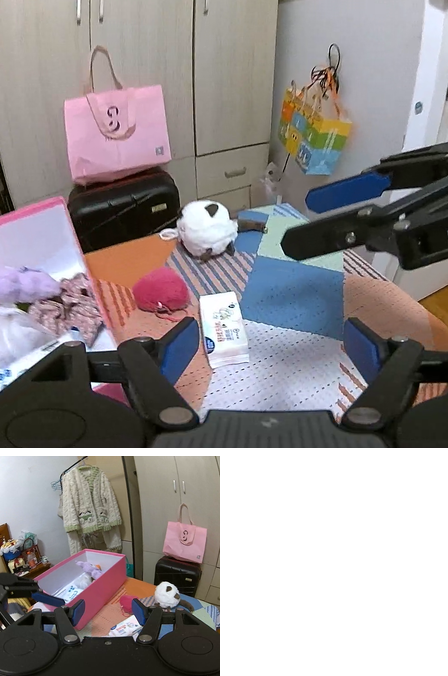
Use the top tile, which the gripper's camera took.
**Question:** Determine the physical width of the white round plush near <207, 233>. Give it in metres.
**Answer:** Roughly 0.077 m.

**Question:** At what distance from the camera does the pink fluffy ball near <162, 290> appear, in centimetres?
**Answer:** 33.6 cm or so.

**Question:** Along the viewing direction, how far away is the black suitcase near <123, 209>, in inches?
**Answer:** That's 33.9 in.

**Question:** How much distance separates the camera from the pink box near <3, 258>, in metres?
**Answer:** Depth: 0.311 m.

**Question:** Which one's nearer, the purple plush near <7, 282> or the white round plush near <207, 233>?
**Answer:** Should be the purple plush.

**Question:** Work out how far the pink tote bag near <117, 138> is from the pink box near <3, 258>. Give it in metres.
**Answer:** Somewhere around 0.630 m.

